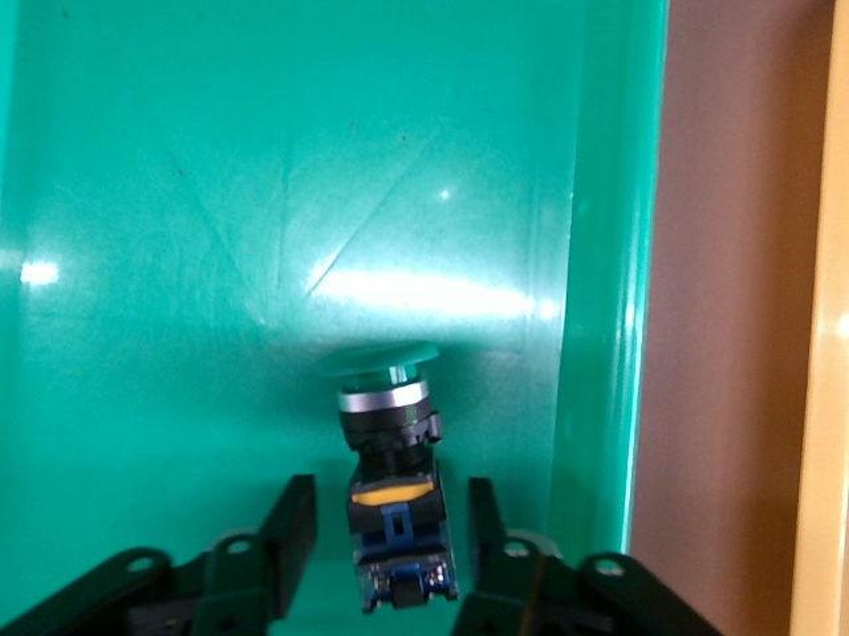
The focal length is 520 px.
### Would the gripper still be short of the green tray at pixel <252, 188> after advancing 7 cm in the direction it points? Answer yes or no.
no

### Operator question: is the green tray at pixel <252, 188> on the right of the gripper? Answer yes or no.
no

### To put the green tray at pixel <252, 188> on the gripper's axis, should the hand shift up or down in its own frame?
up

